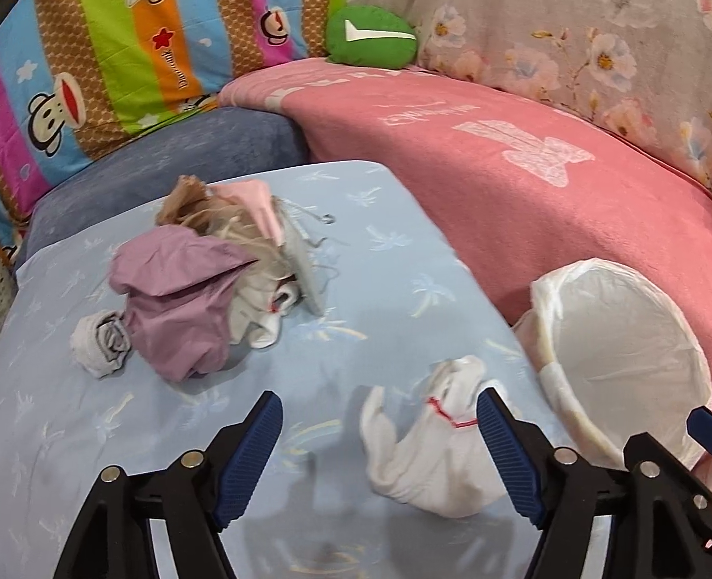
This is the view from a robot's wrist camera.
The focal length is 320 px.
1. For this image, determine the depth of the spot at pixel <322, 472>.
Around 171 mm
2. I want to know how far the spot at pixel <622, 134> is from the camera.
Around 611 mm
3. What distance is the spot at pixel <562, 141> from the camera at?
Around 497 mm
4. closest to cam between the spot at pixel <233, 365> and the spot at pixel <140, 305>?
The spot at pixel <140, 305>
